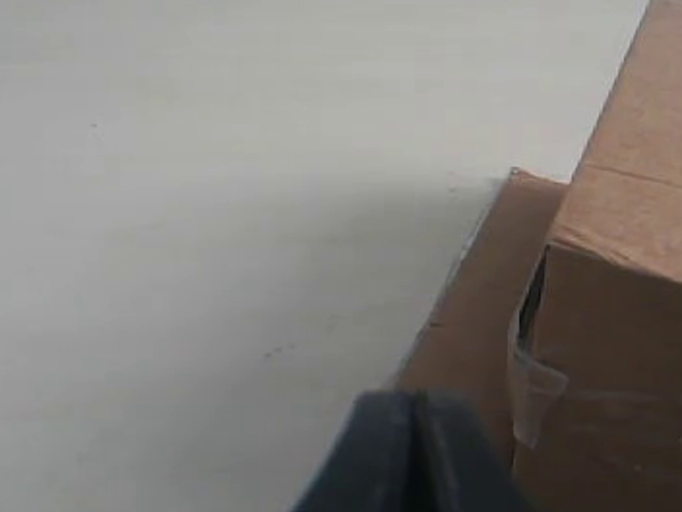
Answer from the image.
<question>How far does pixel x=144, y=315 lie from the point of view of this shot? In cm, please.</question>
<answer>about 39.9 centimetres</answer>
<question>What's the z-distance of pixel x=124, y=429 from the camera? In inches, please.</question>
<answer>about 13.8 inches</answer>
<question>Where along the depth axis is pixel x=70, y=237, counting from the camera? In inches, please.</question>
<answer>about 17.4 inches</answer>
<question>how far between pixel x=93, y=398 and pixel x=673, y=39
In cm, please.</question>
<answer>about 25.6 centimetres</answer>
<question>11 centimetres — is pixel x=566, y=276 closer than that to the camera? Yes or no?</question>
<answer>no</answer>
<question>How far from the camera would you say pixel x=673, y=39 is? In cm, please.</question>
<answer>about 35.5 centimetres</answer>
